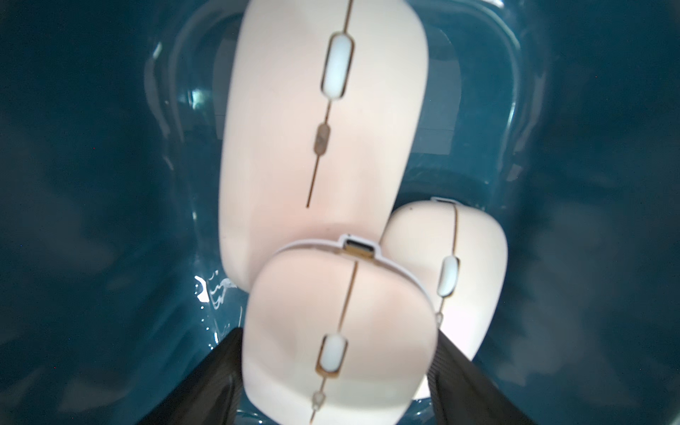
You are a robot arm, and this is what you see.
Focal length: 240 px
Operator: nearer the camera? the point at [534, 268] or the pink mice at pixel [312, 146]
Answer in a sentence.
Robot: Comparing how far the point at [534, 268] and the pink mice at pixel [312, 146] are from the camera, the nearer is the pink mice at pixel [312, 146].
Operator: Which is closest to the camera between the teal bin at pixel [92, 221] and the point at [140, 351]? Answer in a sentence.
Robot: From the camera's viewpoint, the closer of the teal bin at pixel [92, 221] and the point at [140, 351] is the teal bin at pixel [92, 221].
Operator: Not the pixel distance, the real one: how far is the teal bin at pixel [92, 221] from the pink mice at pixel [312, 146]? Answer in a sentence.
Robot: The pink mice at pixel [312, 146] lies at a distance from the teal bin at pixel [92, 221] of about 2.5 in.
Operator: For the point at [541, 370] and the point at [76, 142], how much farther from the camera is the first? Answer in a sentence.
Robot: How much farther the point at [541, 370] is than the point at [76, 142] from the camera: 1.1 in.
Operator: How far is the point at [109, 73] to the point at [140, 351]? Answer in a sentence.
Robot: The 3D distance between the point at [109, 73] and the point at [140, 351] comes to 3.4 in.
